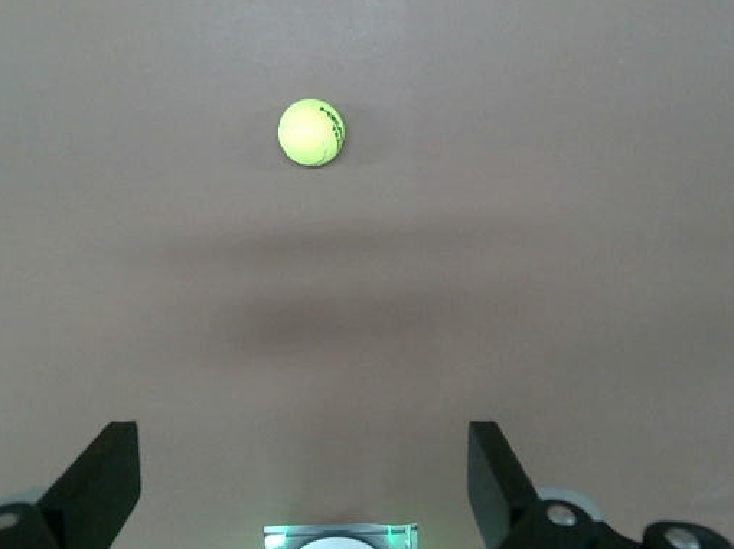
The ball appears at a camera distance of 54 centimetres.
